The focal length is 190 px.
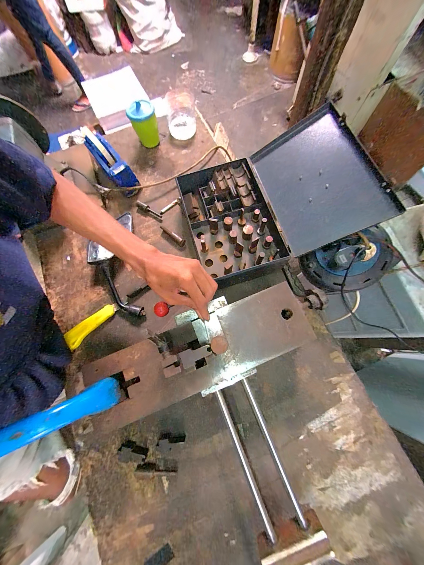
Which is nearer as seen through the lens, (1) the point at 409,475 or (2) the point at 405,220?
(1) the point at 409,475

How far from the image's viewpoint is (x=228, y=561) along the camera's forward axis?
13.13 inches

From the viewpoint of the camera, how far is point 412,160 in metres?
1.240

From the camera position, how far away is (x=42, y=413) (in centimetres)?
24.3

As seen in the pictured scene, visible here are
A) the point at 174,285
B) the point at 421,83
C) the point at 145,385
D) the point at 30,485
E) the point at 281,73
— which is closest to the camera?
the point at 174,285

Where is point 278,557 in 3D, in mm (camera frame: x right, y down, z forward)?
(89, 372, 253)

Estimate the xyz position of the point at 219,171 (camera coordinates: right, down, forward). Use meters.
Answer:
(0.018, -0.286, 0.481)

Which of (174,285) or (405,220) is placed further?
(405,220)

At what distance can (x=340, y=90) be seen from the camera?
3.875ft

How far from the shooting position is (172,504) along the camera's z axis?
35.7 cm

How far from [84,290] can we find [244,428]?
1.629 ft

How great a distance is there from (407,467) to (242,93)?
2.430 metres

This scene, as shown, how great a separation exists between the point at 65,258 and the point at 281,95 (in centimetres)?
221.2

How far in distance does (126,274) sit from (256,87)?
230.8 cm

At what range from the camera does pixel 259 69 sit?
171.8 centimetres

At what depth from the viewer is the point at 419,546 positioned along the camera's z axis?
0.333 metres

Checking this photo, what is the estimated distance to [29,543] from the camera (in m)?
0.944

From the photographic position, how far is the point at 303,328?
0.324m

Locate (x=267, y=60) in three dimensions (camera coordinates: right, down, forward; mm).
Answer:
(505, -2022, 1704)

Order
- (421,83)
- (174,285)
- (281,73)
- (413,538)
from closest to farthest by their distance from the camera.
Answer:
(174,285) < (413,538) < (421,83) < (281,73)

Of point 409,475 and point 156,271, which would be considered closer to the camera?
point 156,271

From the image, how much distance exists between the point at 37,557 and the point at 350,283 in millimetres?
1778

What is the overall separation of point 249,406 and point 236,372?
0.145 m
